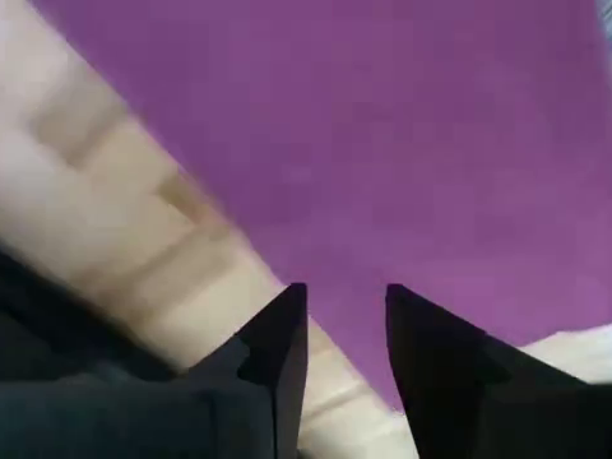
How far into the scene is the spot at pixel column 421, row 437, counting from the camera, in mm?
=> 81 mm
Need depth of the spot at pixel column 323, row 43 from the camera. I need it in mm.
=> 120 mm
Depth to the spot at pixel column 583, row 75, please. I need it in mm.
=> 123 mm
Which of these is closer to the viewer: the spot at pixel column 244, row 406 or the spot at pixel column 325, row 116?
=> the spot at pixel column 244, row 406
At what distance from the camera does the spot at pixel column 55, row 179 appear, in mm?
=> 144 mm
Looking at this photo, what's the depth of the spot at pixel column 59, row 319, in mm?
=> 167 mm
